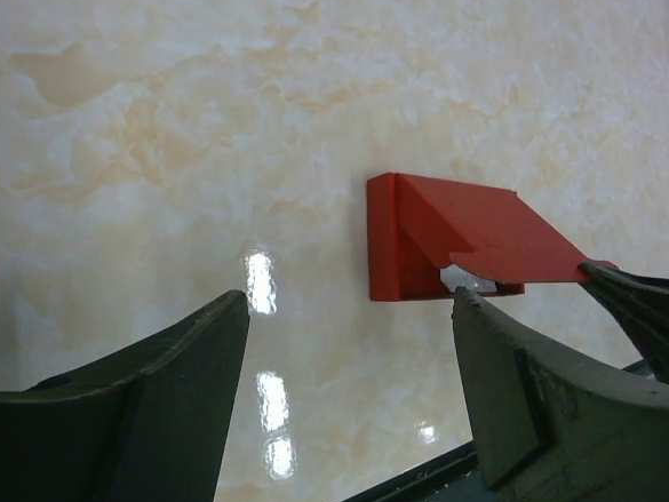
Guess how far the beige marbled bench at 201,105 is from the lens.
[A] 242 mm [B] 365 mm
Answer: [A]
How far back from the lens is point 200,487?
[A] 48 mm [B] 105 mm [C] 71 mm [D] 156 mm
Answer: [B]
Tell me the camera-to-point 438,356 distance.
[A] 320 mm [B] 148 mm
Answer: [A]
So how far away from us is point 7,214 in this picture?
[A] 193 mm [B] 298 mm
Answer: [A]
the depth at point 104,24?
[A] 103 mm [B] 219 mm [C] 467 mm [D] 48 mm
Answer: [B]
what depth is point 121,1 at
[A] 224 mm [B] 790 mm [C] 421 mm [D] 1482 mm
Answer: [A]
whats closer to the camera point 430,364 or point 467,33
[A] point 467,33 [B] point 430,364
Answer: [B]
